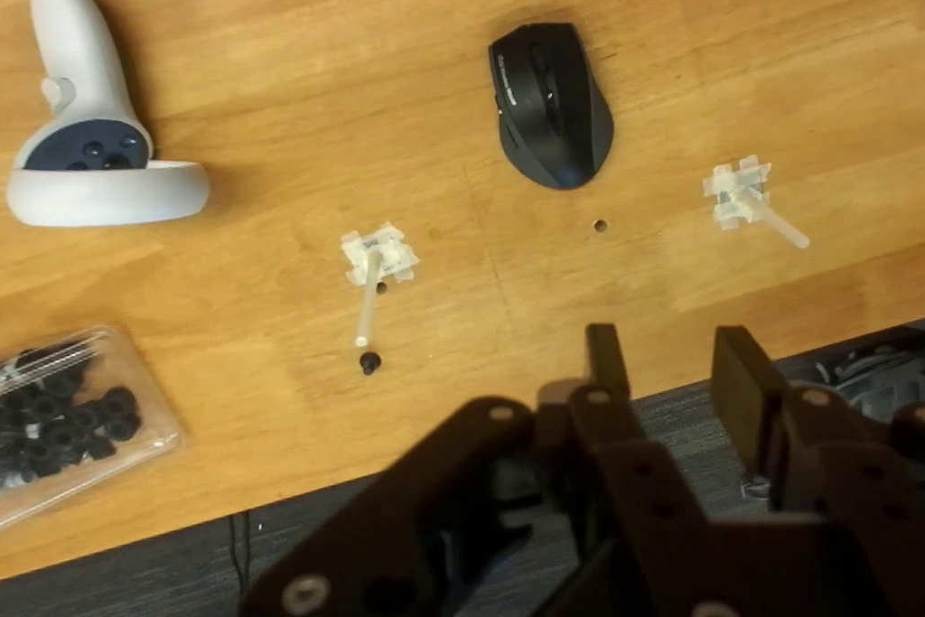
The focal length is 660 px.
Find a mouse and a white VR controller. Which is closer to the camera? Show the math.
Mouse: pixel (550, 100), depth ≈ 38.7 cm
White VR controller: pixel (88, 182), depth ≈ 32.9 cm
Depths: 32.9 < 38.7
Closer to the camera: white VR controller
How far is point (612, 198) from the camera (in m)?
0.453
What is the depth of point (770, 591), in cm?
8.2
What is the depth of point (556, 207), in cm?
45.2
